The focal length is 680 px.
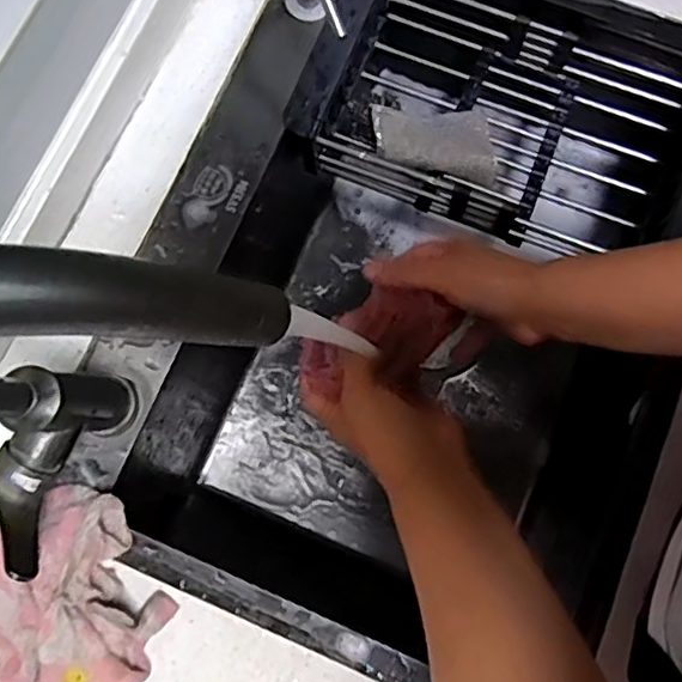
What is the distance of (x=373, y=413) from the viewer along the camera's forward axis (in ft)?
1.369

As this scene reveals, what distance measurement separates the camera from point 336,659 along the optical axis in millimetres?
517

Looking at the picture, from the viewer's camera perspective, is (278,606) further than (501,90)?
No

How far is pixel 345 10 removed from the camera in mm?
596

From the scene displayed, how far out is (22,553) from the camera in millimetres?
430

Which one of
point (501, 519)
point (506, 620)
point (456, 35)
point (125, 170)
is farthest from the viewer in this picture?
point (456, 35)

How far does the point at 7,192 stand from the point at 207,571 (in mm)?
336

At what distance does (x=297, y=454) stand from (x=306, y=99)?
36.9 cm

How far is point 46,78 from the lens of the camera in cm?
55.1

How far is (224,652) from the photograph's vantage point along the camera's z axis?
0.521 meters

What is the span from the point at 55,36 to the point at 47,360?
261 mm

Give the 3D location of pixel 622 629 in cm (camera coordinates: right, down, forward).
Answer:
(19.9, 20.2, 49.3)

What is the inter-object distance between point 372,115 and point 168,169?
19.6cm

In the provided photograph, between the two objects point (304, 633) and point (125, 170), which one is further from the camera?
point (125, 170)

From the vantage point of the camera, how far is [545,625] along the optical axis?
1.140 ft

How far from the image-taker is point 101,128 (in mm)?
586

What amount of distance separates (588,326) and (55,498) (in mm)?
409

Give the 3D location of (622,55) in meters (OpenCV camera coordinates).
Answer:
(0.269, -0.272, 0.617)

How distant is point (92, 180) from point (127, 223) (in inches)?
1.87

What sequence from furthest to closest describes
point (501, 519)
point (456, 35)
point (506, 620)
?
point (456, 35)
point (501, 519)
point (506, 620)

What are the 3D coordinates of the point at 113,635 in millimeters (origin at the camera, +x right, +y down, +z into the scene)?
(-157, 202, 504)

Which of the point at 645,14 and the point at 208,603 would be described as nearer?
the point at 208,603

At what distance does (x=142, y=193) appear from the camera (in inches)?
23.04
